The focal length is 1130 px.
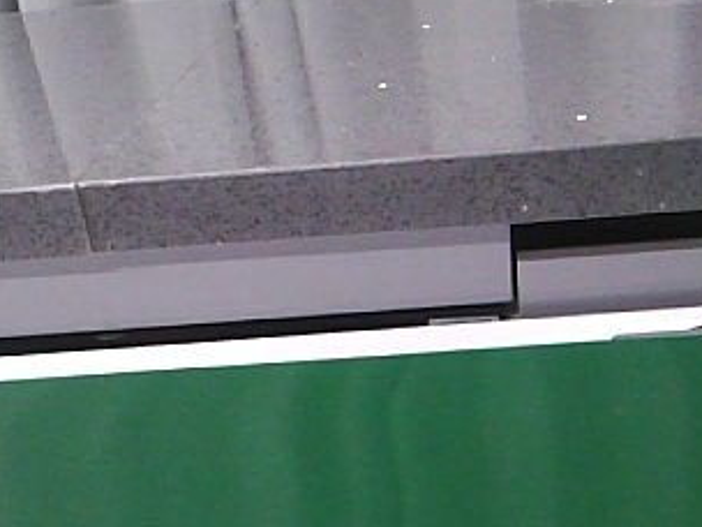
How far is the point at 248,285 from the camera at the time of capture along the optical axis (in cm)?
61.7

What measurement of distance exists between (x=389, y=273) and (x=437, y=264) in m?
0.027

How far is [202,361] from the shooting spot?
0.607 metres

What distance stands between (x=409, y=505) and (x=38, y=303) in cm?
35.4

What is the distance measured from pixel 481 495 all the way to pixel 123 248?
32.3 centimetres

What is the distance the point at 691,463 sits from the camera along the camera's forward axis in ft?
1.106

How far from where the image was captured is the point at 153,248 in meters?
0.605

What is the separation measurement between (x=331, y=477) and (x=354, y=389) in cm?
5.6

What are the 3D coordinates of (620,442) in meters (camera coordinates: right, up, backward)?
(0.085, -0.056, -0.353)

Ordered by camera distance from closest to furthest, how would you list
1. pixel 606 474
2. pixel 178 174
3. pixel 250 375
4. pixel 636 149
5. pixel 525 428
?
1. pixel 606 474
2. pixel 525 428
3. pixel 250 375
4. pixel 636 149
5. pixel 178 174

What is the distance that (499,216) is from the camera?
58.0cm

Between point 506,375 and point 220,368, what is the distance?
0.360 ft

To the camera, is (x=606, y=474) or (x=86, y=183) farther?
(x=86, y=183)

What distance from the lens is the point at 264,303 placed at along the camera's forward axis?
2.039ft

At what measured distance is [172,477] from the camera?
36.5 cm

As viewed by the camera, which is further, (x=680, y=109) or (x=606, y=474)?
(x=680, y=109)

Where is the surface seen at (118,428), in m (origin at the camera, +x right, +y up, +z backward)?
(-0.082, -0.058, -0.400)

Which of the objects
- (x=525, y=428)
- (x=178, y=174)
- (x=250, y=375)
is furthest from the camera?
(x=178, y=174)

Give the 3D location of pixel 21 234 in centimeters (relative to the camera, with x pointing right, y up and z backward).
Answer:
(-17.2, 1.4, -60.8)

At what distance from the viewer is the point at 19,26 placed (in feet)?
3.630

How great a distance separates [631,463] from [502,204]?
25.3 centimetres

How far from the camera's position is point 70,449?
390mm
